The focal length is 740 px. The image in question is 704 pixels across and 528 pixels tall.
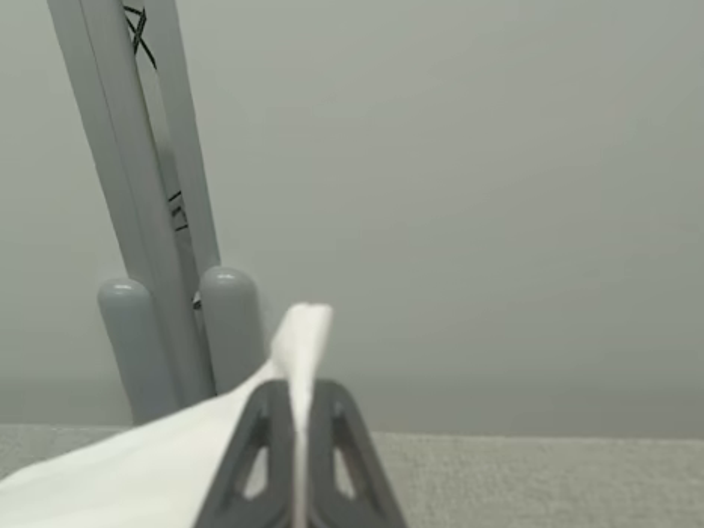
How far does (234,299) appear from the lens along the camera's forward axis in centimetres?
49.4

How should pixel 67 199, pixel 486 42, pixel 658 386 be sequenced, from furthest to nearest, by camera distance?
pixel 658 386 > pixel 67 199 > pixel 486 42

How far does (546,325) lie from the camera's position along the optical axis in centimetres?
49.2

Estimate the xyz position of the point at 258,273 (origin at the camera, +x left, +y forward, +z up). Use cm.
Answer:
(6.4, 49.2, -0.7)

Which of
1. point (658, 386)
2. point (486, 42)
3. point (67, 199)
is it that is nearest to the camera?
point (486, 42)

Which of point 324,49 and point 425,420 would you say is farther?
point 425,420

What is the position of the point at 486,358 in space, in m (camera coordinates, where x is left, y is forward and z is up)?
(-0.091, 0.513, -0.066)

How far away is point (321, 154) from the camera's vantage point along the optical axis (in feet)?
1.453

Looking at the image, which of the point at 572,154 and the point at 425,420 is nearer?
the point at 572,154

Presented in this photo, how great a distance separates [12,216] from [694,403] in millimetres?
474

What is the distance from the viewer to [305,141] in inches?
17.32

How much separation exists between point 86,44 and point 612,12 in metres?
0.275

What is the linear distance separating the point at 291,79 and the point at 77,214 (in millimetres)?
160

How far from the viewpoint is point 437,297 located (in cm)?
49.0

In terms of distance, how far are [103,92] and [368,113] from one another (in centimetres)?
15.0

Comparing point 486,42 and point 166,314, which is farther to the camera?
point 166,314

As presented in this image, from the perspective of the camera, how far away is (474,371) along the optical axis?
0.520 meters

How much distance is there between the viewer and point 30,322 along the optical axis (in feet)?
1.655

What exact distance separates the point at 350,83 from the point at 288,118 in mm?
40

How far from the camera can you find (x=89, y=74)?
0.417 meters

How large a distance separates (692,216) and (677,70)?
87 mm

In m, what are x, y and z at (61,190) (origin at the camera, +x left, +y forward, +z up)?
(0.180, 0.451, 0.045)

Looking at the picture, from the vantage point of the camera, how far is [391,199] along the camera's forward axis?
1.491 ft
